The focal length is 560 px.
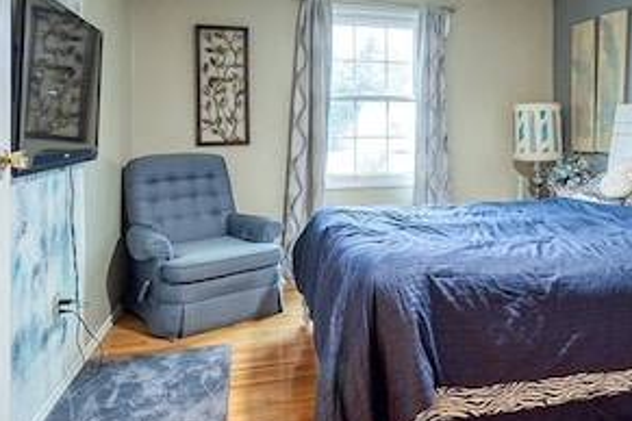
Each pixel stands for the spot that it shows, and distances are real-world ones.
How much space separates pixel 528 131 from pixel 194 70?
9.17ft

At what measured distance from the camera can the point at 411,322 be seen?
6.14ft

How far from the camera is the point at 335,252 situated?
2.46 metres

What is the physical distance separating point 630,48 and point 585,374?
2845 mm

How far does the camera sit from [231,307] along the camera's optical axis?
375cm

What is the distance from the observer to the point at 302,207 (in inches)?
181

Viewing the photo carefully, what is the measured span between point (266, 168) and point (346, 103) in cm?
85

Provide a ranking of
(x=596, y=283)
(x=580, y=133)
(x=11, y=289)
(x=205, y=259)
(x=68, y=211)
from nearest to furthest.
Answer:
(x=596, y=283) → (x=11, y=289) → (x=68, y=211) → (x=205, y=259) → (x=580, y=133)

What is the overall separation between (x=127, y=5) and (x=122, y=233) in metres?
1.60

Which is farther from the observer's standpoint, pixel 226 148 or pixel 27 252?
pixel 226 148

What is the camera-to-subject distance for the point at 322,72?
4.45 meters

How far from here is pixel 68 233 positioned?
2.98m

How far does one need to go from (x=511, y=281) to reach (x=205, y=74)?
3173 mm

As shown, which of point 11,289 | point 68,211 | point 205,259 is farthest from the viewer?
point 205,259

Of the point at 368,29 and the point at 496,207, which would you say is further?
the point at 368,29

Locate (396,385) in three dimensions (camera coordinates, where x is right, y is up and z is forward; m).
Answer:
(0.28, -0.54, 1.87)

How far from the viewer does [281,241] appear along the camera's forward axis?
14.9 feet

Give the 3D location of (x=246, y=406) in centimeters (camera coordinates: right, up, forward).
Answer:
(-26, -84, 277)

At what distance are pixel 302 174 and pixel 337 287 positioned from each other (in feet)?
7.90

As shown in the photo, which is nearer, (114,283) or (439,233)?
(439,233)

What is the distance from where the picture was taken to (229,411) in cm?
274

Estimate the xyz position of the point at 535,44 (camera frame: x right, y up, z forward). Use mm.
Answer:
(2069, 1555, 4783)

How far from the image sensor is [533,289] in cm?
195
